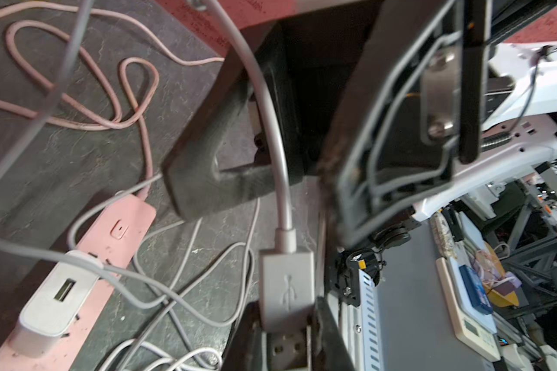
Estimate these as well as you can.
- grey USB plug pixel: x=286, y=282
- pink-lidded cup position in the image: not found
